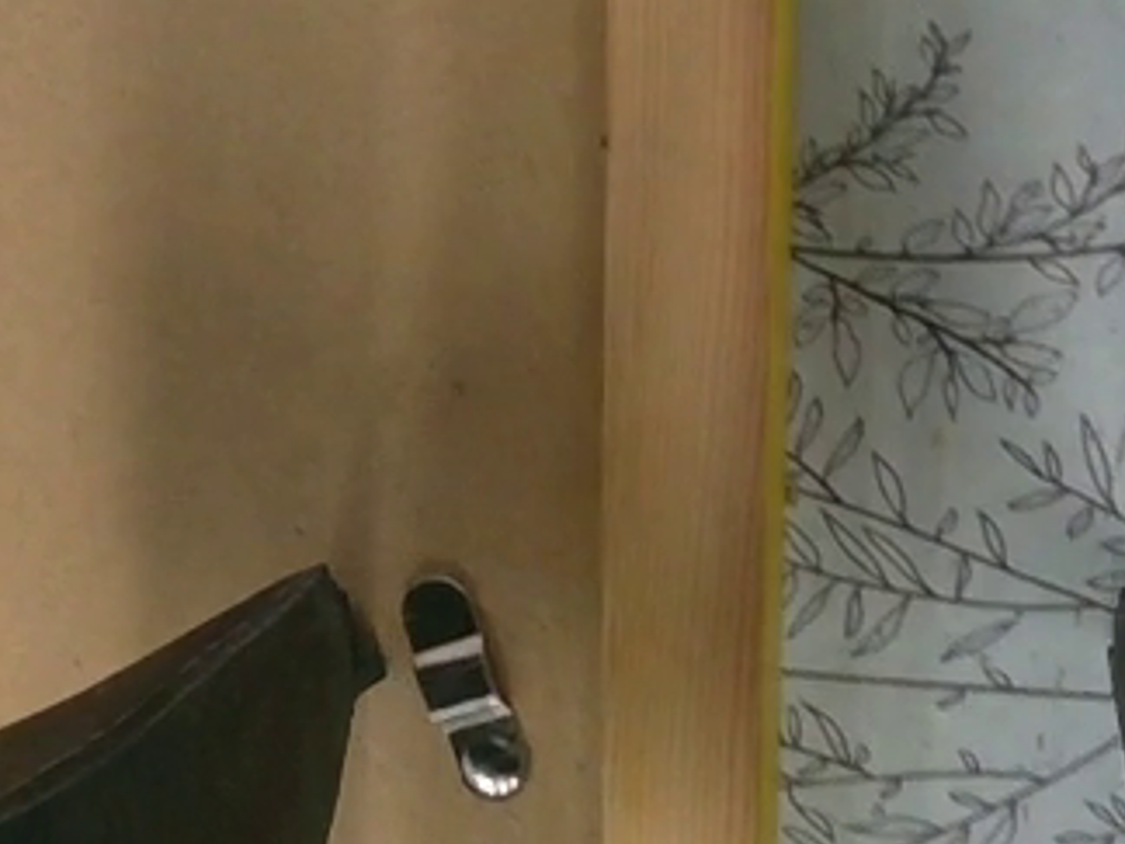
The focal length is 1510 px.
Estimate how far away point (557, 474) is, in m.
0.158
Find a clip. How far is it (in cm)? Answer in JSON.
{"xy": [470, 682], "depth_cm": 16.0}
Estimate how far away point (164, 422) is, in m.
0.162
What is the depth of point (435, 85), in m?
0.155
